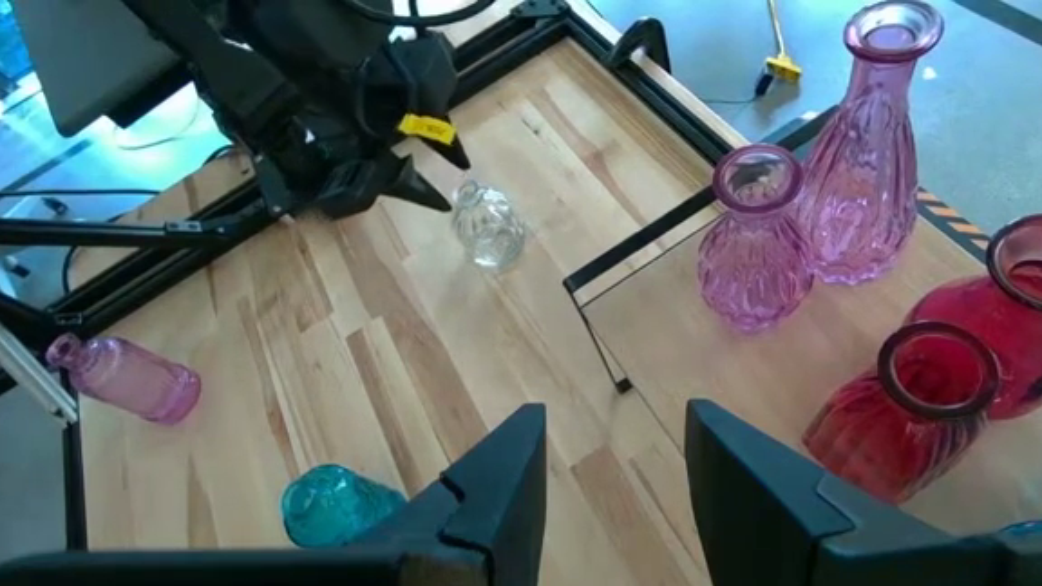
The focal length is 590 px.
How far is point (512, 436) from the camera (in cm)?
8.7
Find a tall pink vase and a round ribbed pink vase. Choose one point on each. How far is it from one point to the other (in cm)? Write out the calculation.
Tall pink vase: pixel (858, 205), depth ≈ 29.3 cm
Round ribbed pink vase: pixel (757, 277), depth ≈ 29.9 cm
Offset in the image plane ≈ 6.1 cm
Depth offset = 29.9 − 29.3 = 0.6 cm
Distance = √(offset in the image plane² + depth offset²) = √(6.1² + 0.6²) = 6.1 cm
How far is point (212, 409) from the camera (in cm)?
61.0
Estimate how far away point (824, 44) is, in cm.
176.0
